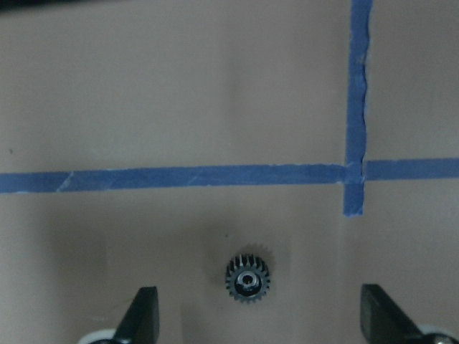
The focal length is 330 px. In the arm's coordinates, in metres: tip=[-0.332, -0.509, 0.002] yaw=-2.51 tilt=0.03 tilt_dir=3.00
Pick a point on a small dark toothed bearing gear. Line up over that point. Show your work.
Small dark toothed bearing gear: pixel (247, 279)
Going straight down, the gripper lands at: (256, 287)
Offset right in the image: about -0.005 m
Offset up in the image: about 0.004 m
Image right, in the arm's axes = (cos(yaw), sin(yaw)) = (cos(-2.51), sin(-2.51)) = (-0.807, -0.590)
Image up, in the arm's axes = (-sin(yaw), cos(yaw)) = (0.590, -0.807)
Move = offset right * image right + offset up * image up = -0.005 * (-0.807, -0.590) + 0.004 * (0.590, -0.807) = (0.006, 0.000) m
Goal = tip + move = (-0.332, -0.509) + (0.006, 0.000) = (-0.326, -0.509) m
Distance to move = sqrt(0.006^2 + 0.000^2) = 0.006 m
Lined up to begin with (within 0.02 m)? 0.006 < 0.02, so yes
